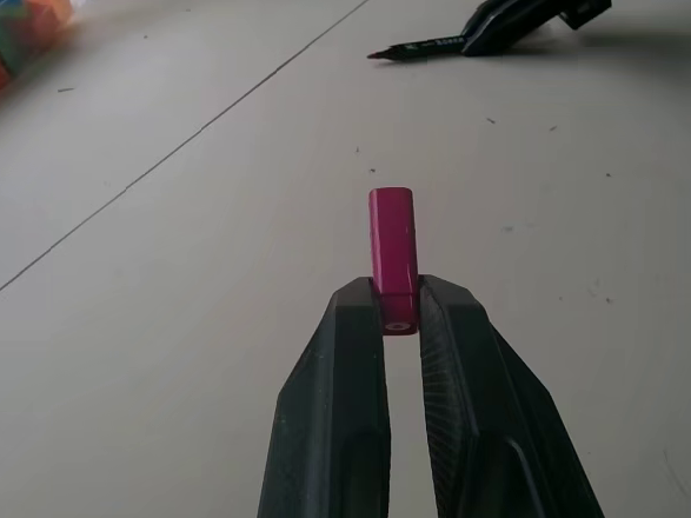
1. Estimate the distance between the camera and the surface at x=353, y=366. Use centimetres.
Depth: 6.7 cm.
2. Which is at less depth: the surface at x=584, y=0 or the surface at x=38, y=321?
Looks like the surface at x=38, y=321.
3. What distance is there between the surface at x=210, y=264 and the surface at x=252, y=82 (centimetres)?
About 15.3 cm.
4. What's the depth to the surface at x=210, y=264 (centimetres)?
Looks like 19.9 cm.
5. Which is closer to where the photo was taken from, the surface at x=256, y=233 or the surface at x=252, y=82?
That's the surface at x=256, y=233.
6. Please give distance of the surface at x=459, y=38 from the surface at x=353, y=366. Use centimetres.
They're about 29.6 cm apart.
